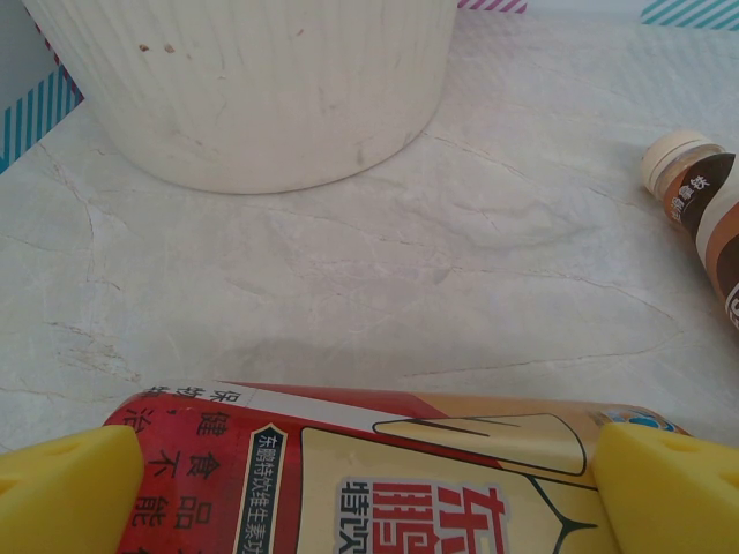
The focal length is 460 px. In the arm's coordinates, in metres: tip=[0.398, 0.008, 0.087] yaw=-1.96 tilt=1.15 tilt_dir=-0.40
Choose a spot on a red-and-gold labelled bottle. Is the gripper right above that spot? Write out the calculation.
Red-and-gold labelled bottle: at (346, 473)
Spot straight below the gripper: (366, 455)
Gap right in the image ≈ -0.004 m
Gap up in the image ≈ -0.003 m
Image right, in the arm's axes = (cos(yaw), sin(yaw)) = (cos(-1.96), sin(-1.96)) = (-0.379, -0.925)
Image up, in the arm's axes = (-sin(yaw), cos(yaw)) = (0.925, -0.379)
Move = gap right × image right + gap up × image up = -0.004 × (-0.379, -0.925) + (-0.003) × (0.925, -0.379) = (-0.001, 0.005) m
New position = tip + move = (0.398, 0.008) + (-0.001, 0.005) = (0.397, 0.013) m
Length of the move = √((-0.001)² + 0.005²) = 0.005 m
Lined up (within 0.02 m)? 0.005 < 0.02, so yes
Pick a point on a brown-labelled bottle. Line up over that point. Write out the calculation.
Brown-labelled bottle: at (704, 202)
Spot straight below the gripper: (366, 455)
Gap right in the image ≈ 0.147 m
Gap up in the image ≈ 0.114 m
Image right, in the arm's axes = (cos(yaw), sin(yaw)) = (cos(-1.96), sin(-1.96)) = (-0.379, -0.925)
Image up, in the arm's axes = (-sin(yaw), cos(yaw)) = (0.925, -0.379)
Move = gap right × image right + gap up × image up = 0.147 × (-0.379, -0.925) + 0.114 × (0.925, -0.379) = (0.050, -0.179) m
New position = tip + move = (0.398, 0.008) + (0.050, -0.179) = (0.448, -0.171) m
Length of the move = √(0.050² + (-0.179)²) = 0.186 m
Lined up before the move (within 0.02 m)? 0.186 ≥ 0.02, so no
